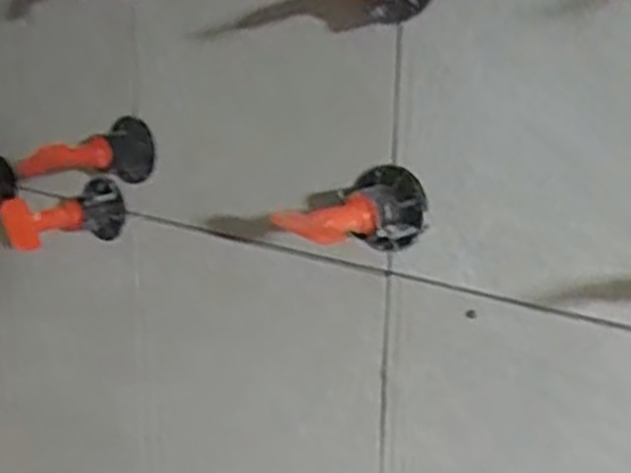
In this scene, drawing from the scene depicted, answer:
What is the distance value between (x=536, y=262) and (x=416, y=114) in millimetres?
71

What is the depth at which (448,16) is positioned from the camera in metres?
0.29

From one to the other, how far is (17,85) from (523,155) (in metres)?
0.36

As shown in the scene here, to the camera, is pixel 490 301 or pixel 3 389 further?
pixel 3 389

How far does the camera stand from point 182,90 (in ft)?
1.25

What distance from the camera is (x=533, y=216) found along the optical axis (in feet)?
0.95

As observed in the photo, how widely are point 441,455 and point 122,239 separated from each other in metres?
0.19

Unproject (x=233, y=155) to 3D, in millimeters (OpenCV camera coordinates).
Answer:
(-36, -36, 381)

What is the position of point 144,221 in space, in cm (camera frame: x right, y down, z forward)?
(-8.2, -0.7, 41.1)

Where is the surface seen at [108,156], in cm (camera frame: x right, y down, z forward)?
(-9.6, -3.7, 39.4)

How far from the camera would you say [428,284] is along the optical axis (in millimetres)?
313

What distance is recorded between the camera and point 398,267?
0.33 meters

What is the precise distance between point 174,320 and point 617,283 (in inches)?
8.94

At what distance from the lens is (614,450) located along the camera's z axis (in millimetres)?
281

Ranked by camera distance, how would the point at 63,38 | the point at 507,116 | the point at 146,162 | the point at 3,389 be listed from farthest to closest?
the point at 3,389 > the point at 63,38 > the point at 146,162 > the point at 507,116

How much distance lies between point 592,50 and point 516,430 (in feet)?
0.43

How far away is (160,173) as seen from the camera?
0.41m

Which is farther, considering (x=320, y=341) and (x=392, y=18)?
(x=320, y=341)

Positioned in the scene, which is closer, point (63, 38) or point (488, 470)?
point (488, 470)

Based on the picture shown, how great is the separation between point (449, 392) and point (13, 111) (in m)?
0.38

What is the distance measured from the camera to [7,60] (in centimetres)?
50.2

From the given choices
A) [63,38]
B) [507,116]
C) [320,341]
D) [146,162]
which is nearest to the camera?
[507,116]

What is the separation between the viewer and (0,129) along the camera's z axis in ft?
1.83
